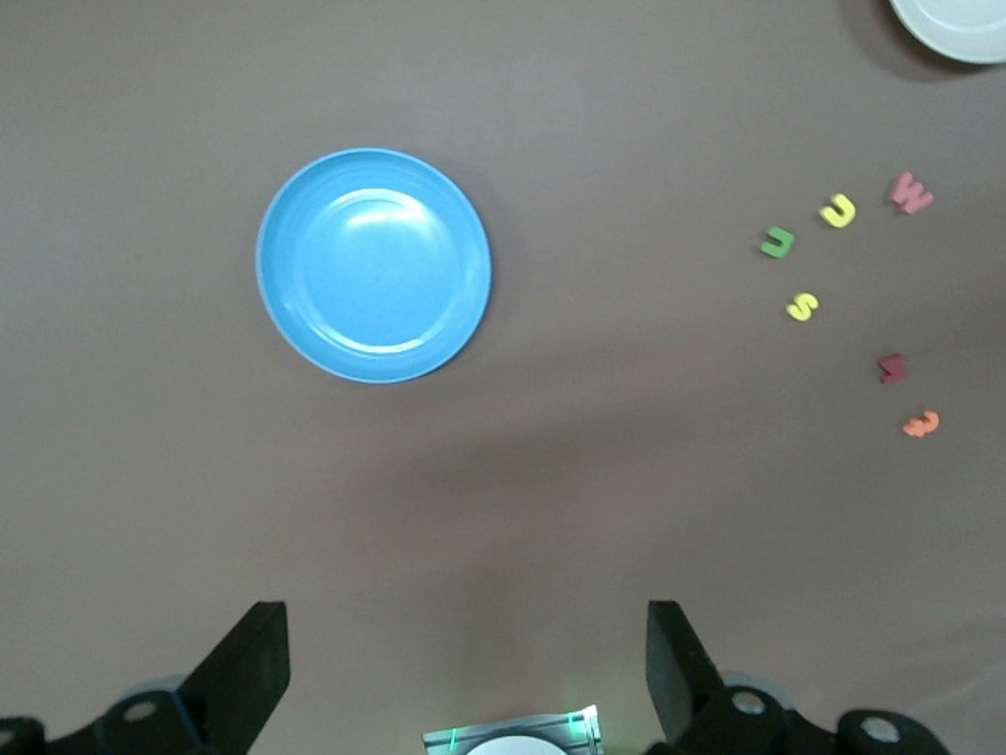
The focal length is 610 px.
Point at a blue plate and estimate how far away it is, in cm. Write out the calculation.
Location: (374, 266)
Edges: (374, 148), (374, 383)
Apparent span = 383 − 148 = 235 px
True span ≈ 19.8 cm
Depth = focal length × true span ÷ apparent span = 610 × 19.8 ÷ 235 = 51.4 cm
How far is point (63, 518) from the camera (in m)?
0.596
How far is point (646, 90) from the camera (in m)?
0.508
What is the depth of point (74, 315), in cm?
54.6
